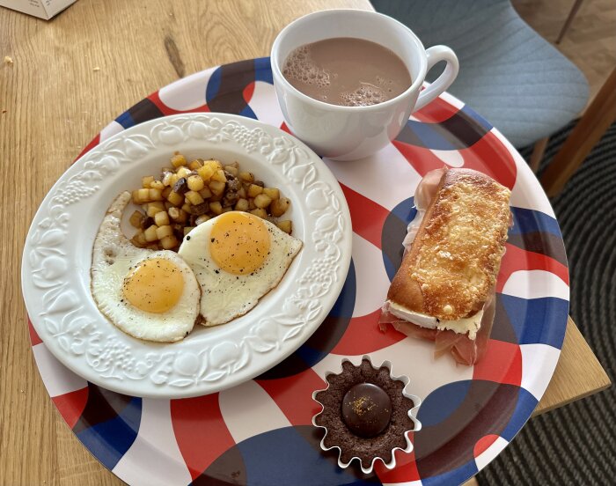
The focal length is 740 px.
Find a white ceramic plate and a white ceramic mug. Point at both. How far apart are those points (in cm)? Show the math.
White ceramic plate: at (203, 346), depth: about 46.7 cm
White ceramic mug: at (355, 121), depth: about 51.0 cm
Difference in the image plane: about 18.0 cm
Depth difference = 51.0 - 46.7 = 4.3 cm
Total distance = sqrt(difference in the image plane^2 + depth difference^2) = sqrt(18.0^2 + 4.3^2) = 18.5 cm
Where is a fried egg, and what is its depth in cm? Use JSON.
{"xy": [142, 283], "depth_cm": 50.2}
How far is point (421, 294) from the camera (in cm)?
49.4
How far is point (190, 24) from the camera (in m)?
0.681
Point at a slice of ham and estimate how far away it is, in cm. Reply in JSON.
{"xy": [449, 336], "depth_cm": 49.6}
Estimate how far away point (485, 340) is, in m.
0.500
